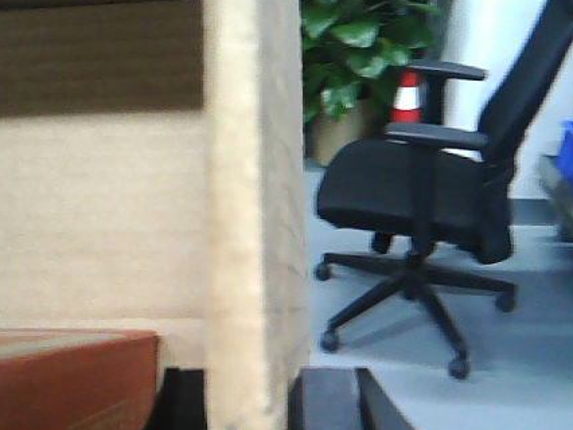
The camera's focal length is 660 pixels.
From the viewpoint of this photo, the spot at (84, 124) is 27.8 cm away.
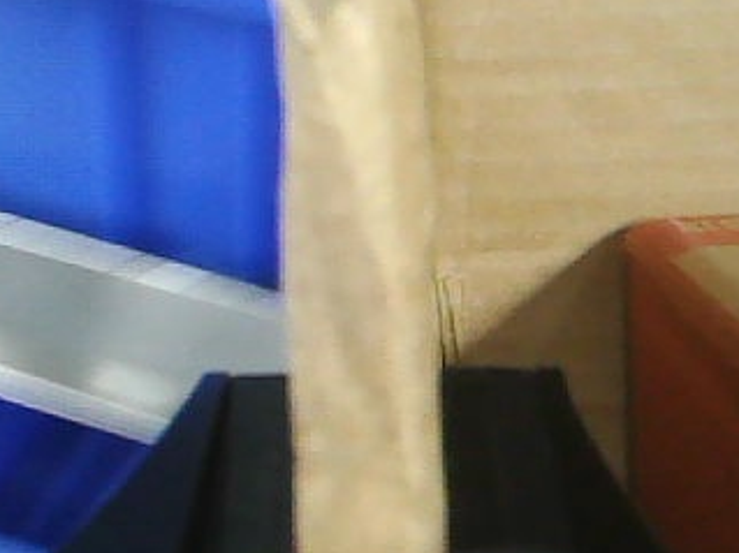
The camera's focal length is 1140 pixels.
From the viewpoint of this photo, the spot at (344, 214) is 6.9 cm away.
